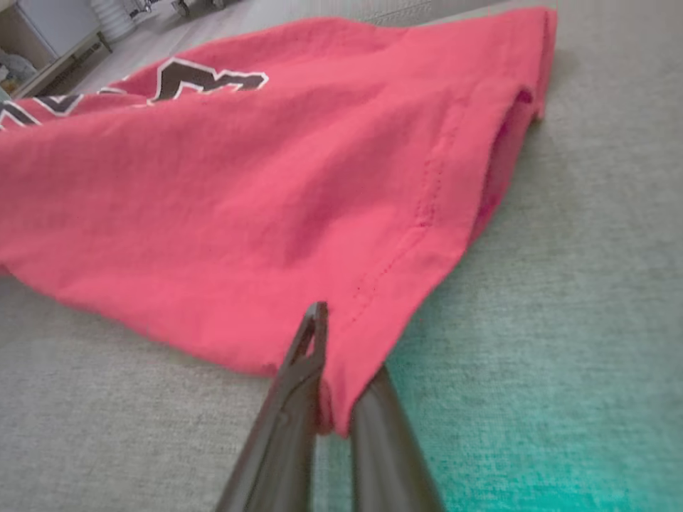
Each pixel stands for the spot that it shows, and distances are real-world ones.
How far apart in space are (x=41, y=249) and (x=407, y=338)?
15.0 centimetres

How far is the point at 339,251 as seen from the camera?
0.114 meters

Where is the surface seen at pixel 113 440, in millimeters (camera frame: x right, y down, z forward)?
(-72, 58, 102)

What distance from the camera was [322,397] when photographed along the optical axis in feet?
0.246

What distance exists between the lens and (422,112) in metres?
0.120

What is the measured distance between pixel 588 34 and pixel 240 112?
17.2cm

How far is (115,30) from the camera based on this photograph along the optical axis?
2569mm

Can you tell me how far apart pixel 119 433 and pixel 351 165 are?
115 millimetres

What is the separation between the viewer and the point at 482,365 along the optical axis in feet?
0.289

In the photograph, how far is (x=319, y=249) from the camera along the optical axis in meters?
0.118

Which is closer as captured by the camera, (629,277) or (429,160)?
(629,277)

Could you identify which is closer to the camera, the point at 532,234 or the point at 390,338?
the point at 390,338

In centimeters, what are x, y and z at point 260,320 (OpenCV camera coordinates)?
(-2.5, 2.0, 10.6)

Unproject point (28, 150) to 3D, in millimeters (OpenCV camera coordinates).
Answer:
(-130, -44, 140)

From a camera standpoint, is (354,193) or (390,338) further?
(354,193)

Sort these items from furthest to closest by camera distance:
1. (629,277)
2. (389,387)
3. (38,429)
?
(38,429)
(629,277)
(389,387)

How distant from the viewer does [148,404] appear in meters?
0.106

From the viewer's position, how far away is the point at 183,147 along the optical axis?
140 millimetres

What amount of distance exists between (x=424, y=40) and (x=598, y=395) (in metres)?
0.179

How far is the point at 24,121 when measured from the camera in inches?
7.32

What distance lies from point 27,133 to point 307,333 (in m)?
0.153

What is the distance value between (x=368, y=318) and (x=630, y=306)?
0.216 ft

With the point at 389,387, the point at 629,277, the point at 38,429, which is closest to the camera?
the point at 389,387
